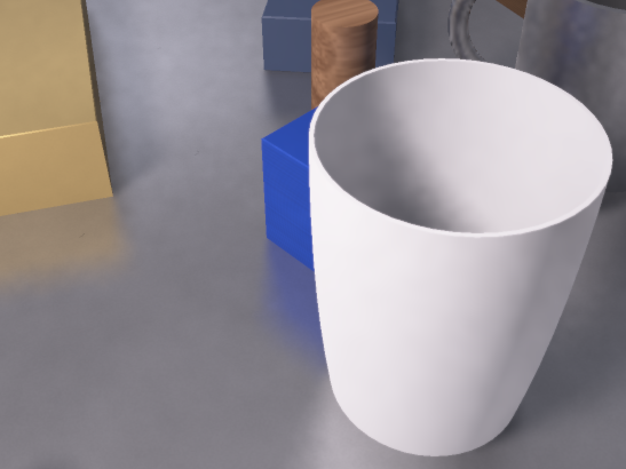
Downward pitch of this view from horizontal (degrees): 43°
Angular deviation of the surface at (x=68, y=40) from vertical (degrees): 90°
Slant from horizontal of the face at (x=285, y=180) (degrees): 90°
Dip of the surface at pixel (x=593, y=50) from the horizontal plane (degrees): 90°
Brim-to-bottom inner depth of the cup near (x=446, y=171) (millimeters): 97 mm
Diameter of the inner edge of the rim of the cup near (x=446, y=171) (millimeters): 79 mm
